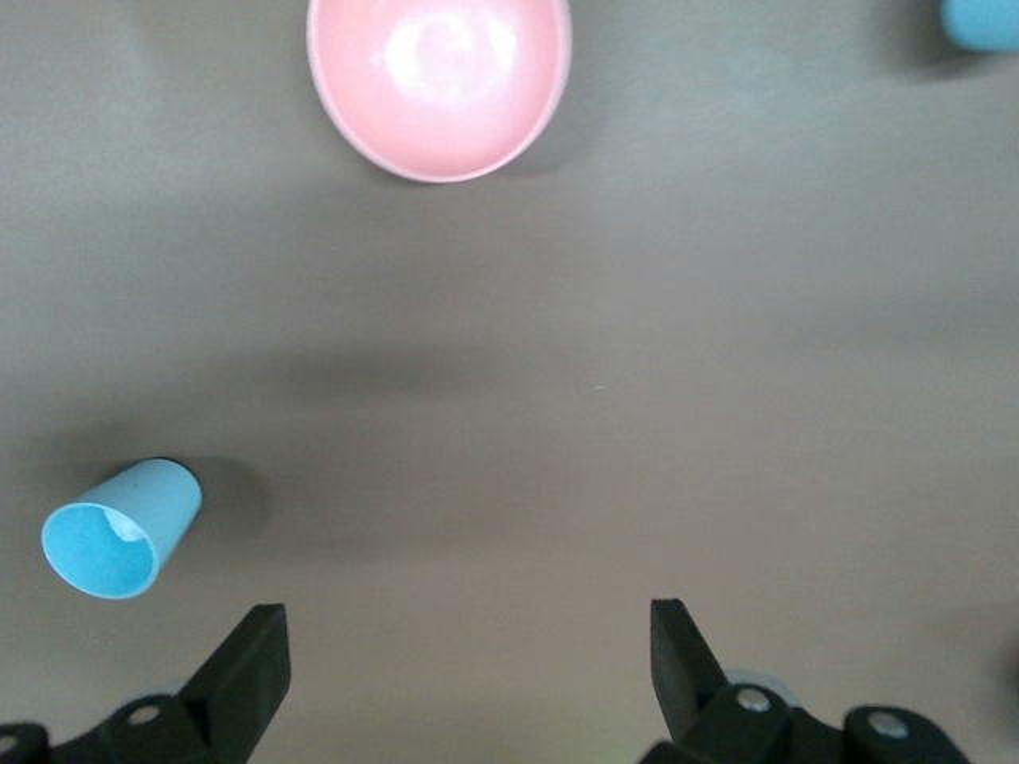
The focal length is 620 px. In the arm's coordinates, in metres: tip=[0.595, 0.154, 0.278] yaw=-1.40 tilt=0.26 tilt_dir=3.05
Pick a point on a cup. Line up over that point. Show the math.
Cup: pixel (112, 540)
Going straight down, the gripper lands at: (520, 326)
Offset right in the image ≈ -0.298 m
Offset up in the image ≈ -0.150 m
Image right, in the arm's axes = (cos(yaw), sin(yaw)) = (cos(-1.40), sin(-1.40)) = (0.170, -0.985)
Image up, in the arm's axes = (-sin(yaw), cos(yaw)) = (0.985, 0.170)
Move = offset right · image right + offset up · image up = -0.298 · (0.170, -0.985) + (-0.150) · (0.985, 0.170) = (-0.198, 0.268) m
Goal = tip + move = (0.595, 0.154) + (-0.198, 0.268) = (0.397, 0.422) m
Distance to move = √((-0.198)² + 0.268²) = 0.333 m
Lined up to begin with (within 0.02 m)? 0.333 ≥ 0.02, so no
